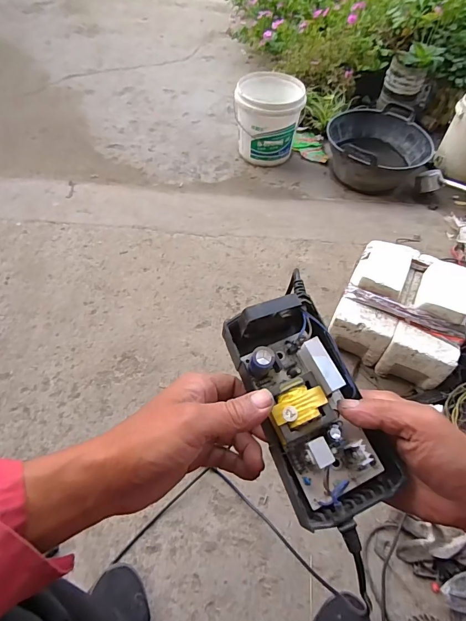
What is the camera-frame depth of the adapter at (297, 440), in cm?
28.3
